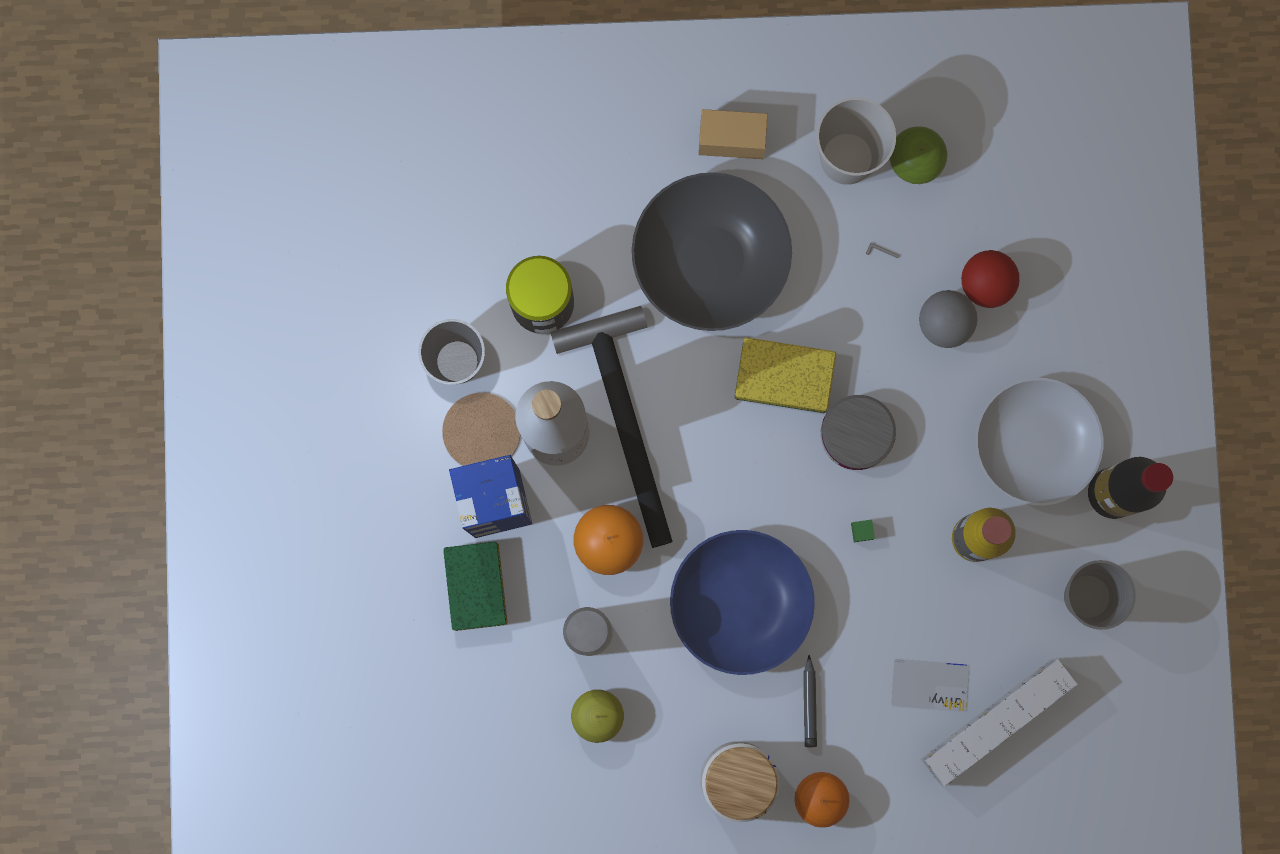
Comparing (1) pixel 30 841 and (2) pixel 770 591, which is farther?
(1) pixel 30 841

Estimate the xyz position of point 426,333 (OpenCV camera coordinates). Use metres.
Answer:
(-0.241, -0.105, 2.561)

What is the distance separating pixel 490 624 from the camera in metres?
2.579

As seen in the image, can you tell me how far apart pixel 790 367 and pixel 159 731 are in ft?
4.495

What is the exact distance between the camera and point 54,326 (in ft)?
11.648

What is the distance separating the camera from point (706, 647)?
259.3cm

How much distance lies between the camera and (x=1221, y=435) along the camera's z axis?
353.4 cm

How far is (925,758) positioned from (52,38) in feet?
6.234

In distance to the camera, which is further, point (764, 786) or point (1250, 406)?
point (1250, 406)

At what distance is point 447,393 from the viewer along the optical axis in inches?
103.98

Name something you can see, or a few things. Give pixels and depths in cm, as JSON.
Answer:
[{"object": "can", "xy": [540, 294], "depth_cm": 254.2}, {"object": "bowl", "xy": [1039, 441], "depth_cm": 263.2}]

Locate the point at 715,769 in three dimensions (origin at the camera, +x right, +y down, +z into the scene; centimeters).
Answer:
(8.3, 37.8, 250.2)

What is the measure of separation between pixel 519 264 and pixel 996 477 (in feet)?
1.968

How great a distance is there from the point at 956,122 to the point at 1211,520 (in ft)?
1.807

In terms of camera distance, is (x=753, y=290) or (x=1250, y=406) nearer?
(x=753, y=290)

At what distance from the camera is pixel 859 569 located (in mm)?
2621

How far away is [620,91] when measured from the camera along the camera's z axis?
2678 mm

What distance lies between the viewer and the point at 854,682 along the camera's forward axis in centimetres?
260.7
